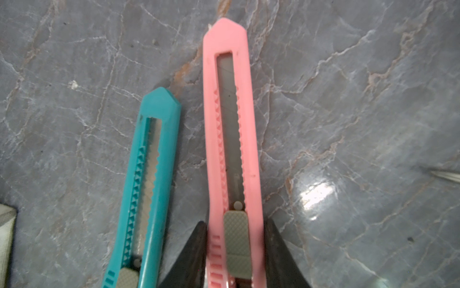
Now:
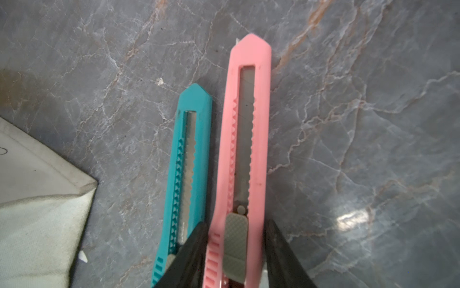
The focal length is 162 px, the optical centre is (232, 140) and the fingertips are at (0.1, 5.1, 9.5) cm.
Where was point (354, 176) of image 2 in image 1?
[273, 153]
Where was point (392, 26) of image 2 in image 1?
[288, 14]
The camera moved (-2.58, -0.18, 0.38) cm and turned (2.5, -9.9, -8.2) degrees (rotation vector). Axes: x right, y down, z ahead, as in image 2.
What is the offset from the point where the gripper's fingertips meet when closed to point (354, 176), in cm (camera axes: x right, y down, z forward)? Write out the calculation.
Match in image 1: (273, 153)
Lens distortion: small
With the camera's turn undone = (273, 153) rotated by (-2.5, 9.9, 8.2) degrees = (302, 169)
Disparity in x = 302 - 354 = -52 px
Pixels from centre = 302 - 232 = 70 px
Depth = (focal length · move right - pixels from centre · move ahead) / disparity = (162 · (-2.58) - 70 · 0.38) / (-52) = (-417.96 - 26.6) / (-52) = -444.56 / (-52) = 8.5 cm
Right of the camera = (x - centre x) · depth / focal length = (354 - 232) · 8.5 / 162 = 6.4 cm
Down from the camera = (y - centre y) · depth / focal length = (176 - 140) · 8.5 / 162 = 1.9 cm
Offset = (right, down, depth) - fingertips = (6.4, 1.9, 8.5) - (0.1, 5.1, 9.5) = (6.3, -3.2, -1.0) cm
Would the fingertips close on that exact spot? no
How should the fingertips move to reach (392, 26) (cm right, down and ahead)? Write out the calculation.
Match in image 1: (288, 14)
Lens distortion: small
With the camera's turn undone = (288, 14) rotated by (-2.5, 9.9, 8.2) degrees = (338, 26)
Disparity in x = 338 - 392 = -54 px
Pixels from centre = 338 - 232 = 106 px
Depth = (focal length · move right - pixels from centre · move ahead) / disparity = (162 · (-2.58) - 106 · 0.38) / (-54) = (-417.96 - 40.28) / (-54) = -458.24 / (-54) = 8.5 cm
Right of the camera ≈ 8.4 cm
Down from the camera ≈ -5.6 cm
Offset = (right, down, depth) - fingertips = (8.4, -5.6, 8.5) - (0.1, 5.1, 9.5) = (8.3, -10.7, -1.0) cm
Would the fingertips close on that exact spot? no
